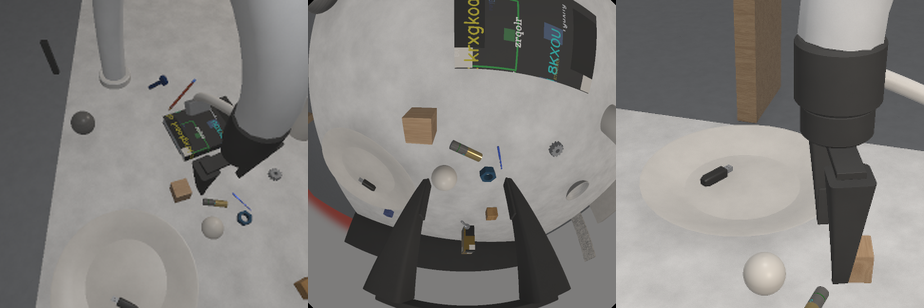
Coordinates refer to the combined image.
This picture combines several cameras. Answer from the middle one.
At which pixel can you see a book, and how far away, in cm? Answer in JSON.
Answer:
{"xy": [526, 38], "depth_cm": 8.6}

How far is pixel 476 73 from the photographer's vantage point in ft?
0.444

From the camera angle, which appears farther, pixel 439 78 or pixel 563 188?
pixel 563 188

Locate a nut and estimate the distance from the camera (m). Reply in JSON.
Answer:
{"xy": [487, 177], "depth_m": 0.236}

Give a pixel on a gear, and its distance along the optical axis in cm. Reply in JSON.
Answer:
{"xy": [555, 147], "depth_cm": 18.6}

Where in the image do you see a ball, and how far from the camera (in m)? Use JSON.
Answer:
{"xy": [444, 178], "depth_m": 0.194}

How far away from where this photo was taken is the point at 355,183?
0.269 metres

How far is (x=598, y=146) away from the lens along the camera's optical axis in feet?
0.631

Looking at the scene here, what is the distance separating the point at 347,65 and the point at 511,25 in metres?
0.215

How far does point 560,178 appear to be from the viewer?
0.254m

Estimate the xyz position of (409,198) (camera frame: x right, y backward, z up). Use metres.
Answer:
(-0.116, -0.267, -0.097)

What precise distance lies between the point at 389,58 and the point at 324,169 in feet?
9.269

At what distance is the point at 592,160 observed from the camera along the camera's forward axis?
0.219 metres

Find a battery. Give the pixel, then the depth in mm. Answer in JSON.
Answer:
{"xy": [465, 151], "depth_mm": 190}

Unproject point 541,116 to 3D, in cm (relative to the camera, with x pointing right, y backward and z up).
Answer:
(11.6, -16.5, 5.5)

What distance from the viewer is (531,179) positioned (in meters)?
0.253

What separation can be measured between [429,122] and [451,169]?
0.301ft

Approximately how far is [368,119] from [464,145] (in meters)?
0.160

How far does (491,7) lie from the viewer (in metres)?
0.069

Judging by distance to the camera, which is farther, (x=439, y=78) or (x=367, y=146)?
(x=367, y=146)

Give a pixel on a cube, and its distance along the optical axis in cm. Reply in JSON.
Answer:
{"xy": [420, 125], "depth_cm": 14.2}

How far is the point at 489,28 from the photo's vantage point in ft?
0.276
